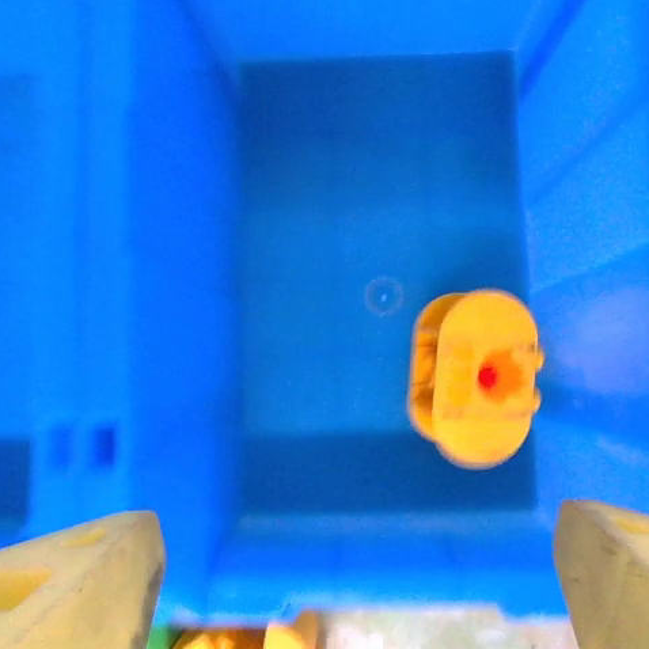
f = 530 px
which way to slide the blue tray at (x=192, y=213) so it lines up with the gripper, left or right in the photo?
right
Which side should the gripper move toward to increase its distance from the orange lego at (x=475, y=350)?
left
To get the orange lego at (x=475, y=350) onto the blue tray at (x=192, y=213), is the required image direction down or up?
up
